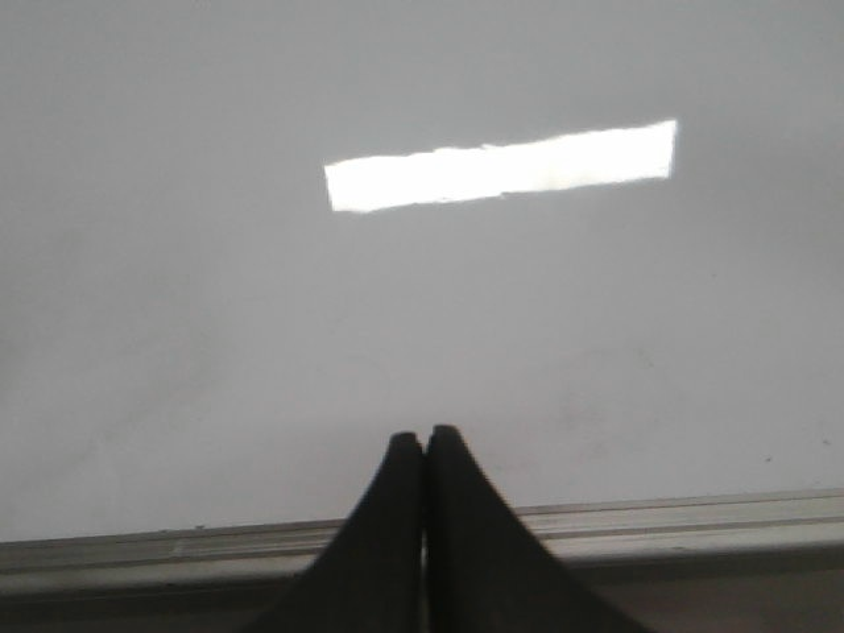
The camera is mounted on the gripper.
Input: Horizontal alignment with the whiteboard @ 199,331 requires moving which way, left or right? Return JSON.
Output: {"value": "left"}
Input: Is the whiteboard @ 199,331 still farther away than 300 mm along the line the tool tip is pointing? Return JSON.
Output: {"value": false}
